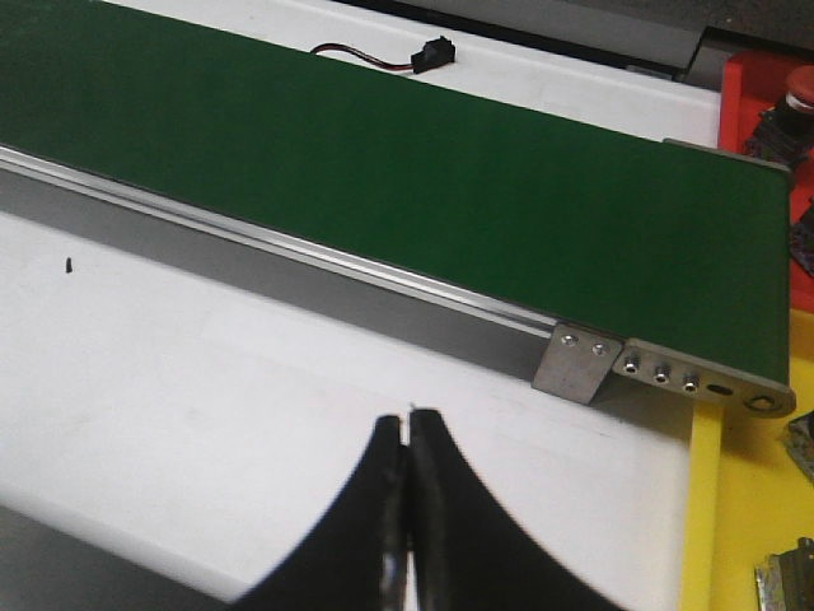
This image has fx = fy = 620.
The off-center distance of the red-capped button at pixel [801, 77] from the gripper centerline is 25.8 cm right.
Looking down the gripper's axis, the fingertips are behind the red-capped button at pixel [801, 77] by 34.4 cm.
